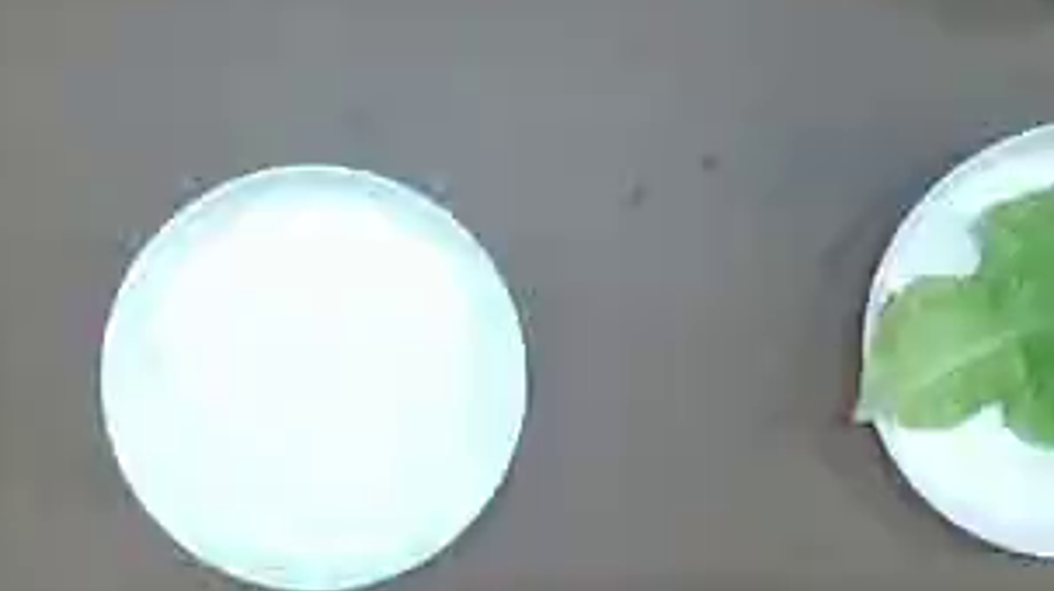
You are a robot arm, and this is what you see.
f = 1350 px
Query: Should a planner that only sees the right half of the picture be able to grasp the white plate @ [314, 349]?
Result: No
Query: Moving sideways, through which edge could the white plate @ [314, 349] leave the frame after the shorter trip: left or right?
Result: Left
